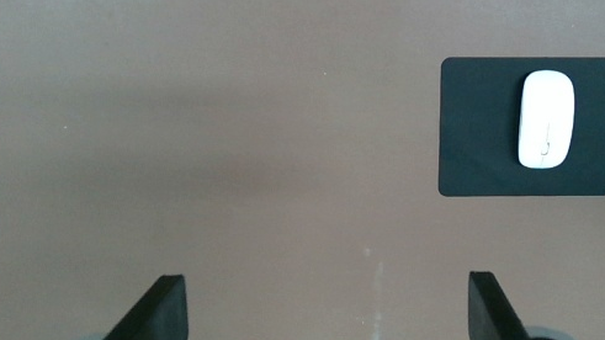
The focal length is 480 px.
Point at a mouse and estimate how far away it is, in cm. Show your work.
Location: (546, 120)
Opposite edges: (543, 167), (550, 70)
Size in the image = √((550 − 543)² + (167 − 70)²) = 97 px
True size ≈ 11.2 cm
Depth = focal length × true size / size in the image = 480 × 11.2 / 97 = 55.4 cm
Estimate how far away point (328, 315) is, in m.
0.58
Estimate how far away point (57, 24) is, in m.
0.52
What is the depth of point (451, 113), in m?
0.55
